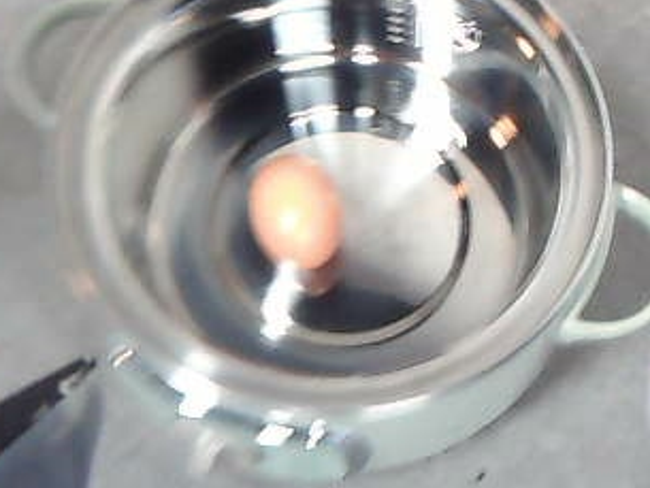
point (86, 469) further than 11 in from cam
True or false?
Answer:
false
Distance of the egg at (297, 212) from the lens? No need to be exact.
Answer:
17 in
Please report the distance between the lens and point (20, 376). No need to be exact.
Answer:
20 in
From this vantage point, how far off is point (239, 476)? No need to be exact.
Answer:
19 in
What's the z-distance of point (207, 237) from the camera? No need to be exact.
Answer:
18 in
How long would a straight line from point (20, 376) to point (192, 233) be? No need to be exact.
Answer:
5 in
